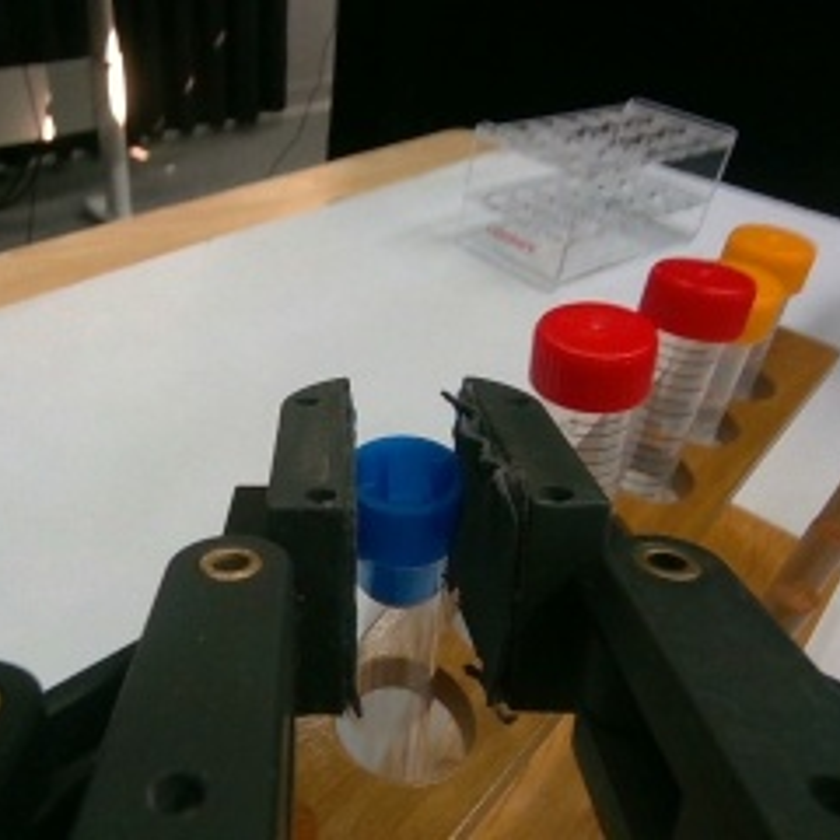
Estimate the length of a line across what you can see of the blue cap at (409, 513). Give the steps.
True span ≈ 2.1 cm
Edge pixels: (409, 439), (409, 603)
Span in the image = 603 − 439 = 164 px
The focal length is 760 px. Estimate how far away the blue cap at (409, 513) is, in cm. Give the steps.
Distance = focal length × true span / span in the image = 760 × 2.1 / 164 = 9.7 cm
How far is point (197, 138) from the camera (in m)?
2.50
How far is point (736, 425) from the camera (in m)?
0.20
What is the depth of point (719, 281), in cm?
15.0
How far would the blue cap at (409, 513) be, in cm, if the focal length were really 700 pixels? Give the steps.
Distance = focal length × true span / span in the image = 700 × 2.1 / 164 = 9.0 cm
